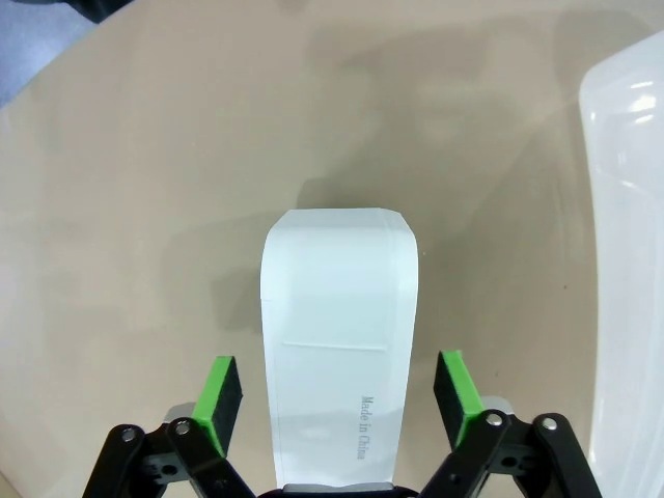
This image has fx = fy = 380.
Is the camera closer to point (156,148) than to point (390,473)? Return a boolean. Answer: false
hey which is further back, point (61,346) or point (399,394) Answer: point (61,346)
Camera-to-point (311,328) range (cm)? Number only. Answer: 11.2
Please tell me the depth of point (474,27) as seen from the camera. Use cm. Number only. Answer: 14.3
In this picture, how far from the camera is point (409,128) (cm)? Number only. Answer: 16.0
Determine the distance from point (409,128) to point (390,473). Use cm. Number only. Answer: 14.6
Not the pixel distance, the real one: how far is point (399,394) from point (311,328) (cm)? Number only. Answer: 3.8
